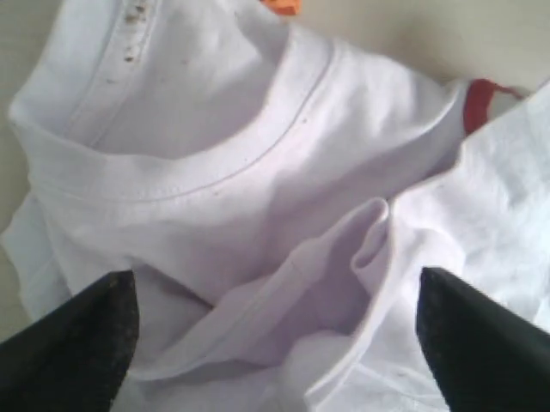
Move the jaws to point at the collar at (214, 172): how far each way? A rough figure will do. -> The move is 2 cm left and 3 cm up.
distance camera the collar at (214, 172)
A rough figure will do. -> The collar at (214, 172) sits about 14 cm away.
